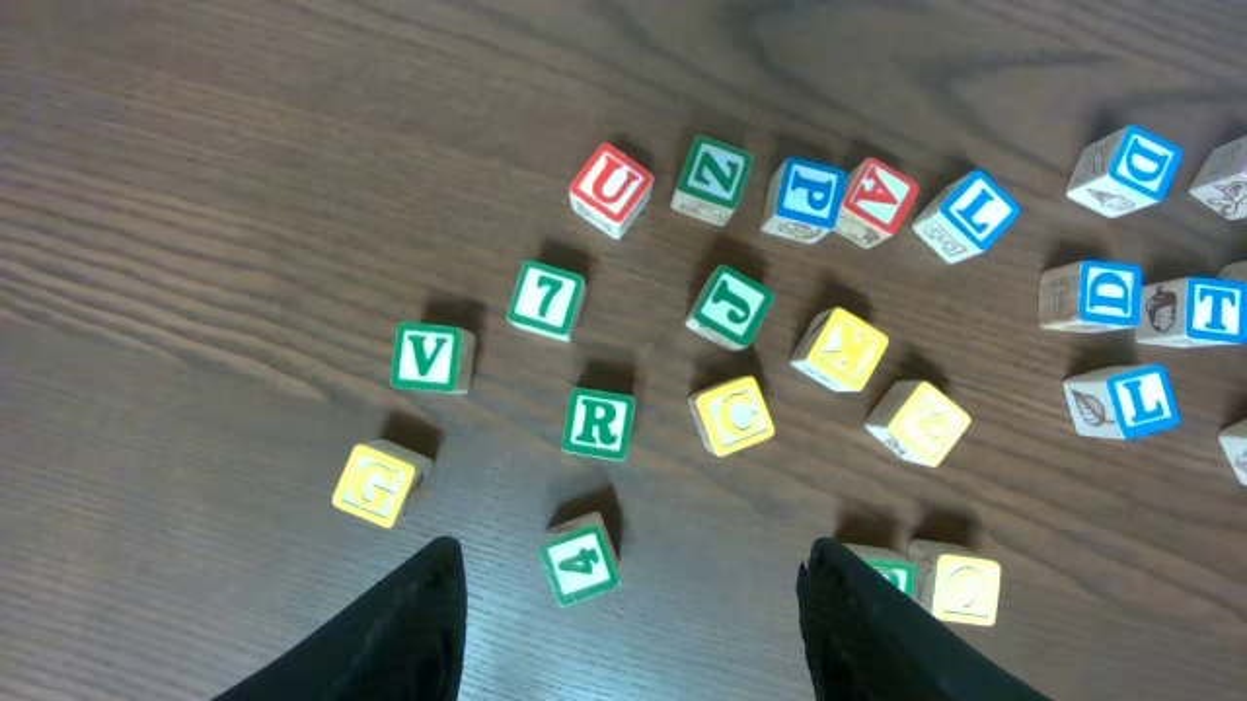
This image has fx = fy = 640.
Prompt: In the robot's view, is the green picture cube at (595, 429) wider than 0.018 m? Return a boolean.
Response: true

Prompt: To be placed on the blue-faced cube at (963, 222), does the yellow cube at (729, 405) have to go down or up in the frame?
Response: up

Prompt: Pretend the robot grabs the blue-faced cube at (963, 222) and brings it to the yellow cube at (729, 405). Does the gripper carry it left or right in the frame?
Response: left

